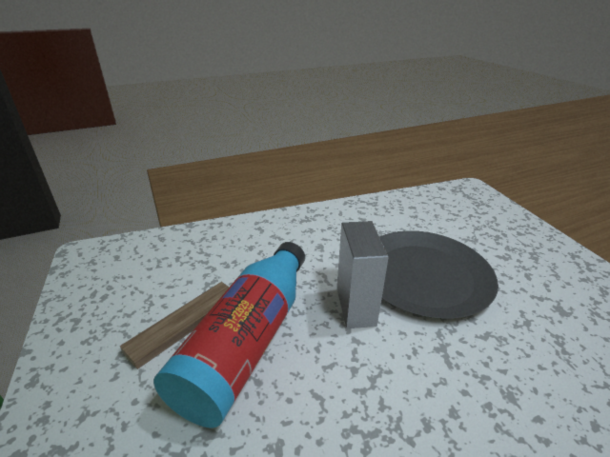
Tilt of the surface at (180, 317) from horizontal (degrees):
0
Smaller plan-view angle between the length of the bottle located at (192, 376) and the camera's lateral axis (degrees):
68
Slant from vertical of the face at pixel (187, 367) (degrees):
89
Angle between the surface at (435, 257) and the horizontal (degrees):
0
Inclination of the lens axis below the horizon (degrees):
34
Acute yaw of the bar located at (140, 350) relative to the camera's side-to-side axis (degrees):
49
